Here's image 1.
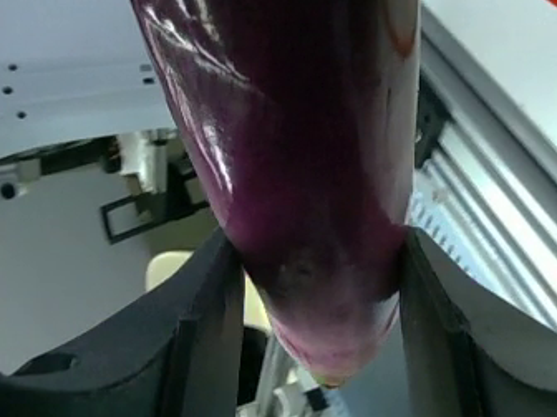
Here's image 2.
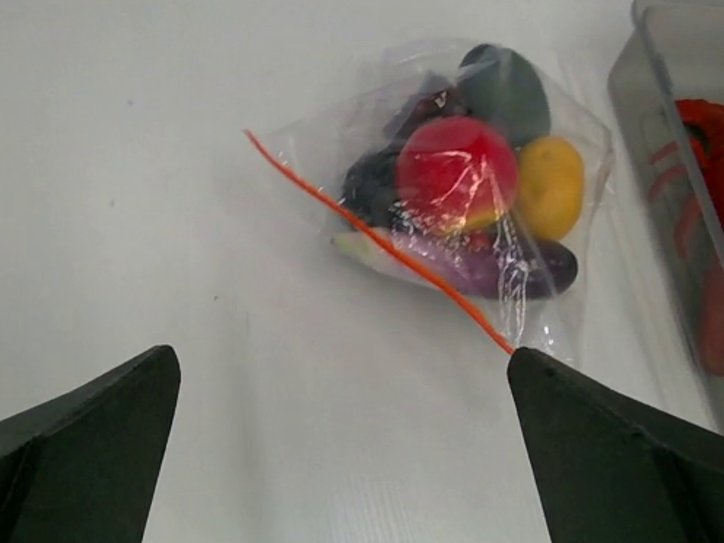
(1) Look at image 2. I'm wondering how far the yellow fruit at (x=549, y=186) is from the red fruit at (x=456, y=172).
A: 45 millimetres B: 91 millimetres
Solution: B
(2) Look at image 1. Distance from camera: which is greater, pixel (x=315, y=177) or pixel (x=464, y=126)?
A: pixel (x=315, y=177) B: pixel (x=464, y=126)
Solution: B
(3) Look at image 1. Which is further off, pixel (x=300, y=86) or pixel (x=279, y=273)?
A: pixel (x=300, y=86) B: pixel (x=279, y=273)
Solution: B
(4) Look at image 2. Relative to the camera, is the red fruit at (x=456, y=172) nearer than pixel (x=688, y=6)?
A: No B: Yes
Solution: B
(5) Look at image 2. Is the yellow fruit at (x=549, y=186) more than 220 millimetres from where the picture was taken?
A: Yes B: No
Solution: A
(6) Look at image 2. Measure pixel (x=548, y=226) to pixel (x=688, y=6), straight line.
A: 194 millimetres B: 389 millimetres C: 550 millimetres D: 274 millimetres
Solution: D
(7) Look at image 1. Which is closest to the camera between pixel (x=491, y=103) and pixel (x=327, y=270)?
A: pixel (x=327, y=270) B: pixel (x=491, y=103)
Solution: A
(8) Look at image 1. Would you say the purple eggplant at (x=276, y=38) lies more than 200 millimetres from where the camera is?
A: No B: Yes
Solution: A
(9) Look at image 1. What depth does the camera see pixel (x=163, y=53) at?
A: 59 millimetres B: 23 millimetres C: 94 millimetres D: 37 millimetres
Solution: C
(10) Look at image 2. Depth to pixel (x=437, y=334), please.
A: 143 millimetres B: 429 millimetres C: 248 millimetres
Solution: B
